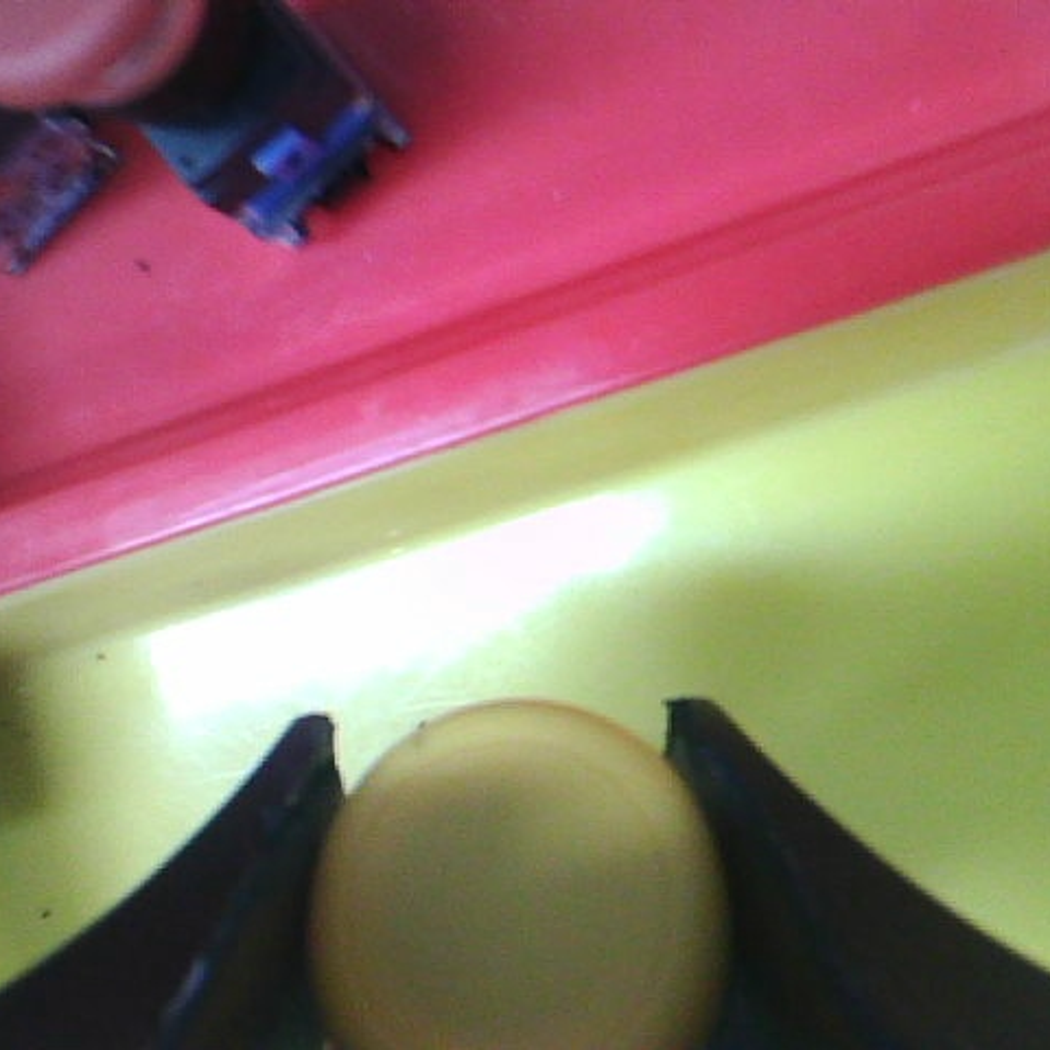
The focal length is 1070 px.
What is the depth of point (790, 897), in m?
0.076
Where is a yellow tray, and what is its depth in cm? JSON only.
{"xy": [902, 530], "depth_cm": 17.7}
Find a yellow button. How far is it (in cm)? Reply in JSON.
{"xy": [523, 887], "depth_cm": 8.9}
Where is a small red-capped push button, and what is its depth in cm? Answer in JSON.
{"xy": [16, 53], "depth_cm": 12.6}
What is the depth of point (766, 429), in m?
0.181
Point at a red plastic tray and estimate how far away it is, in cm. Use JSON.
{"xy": [639, 191], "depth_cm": 18.3}
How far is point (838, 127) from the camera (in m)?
0.175
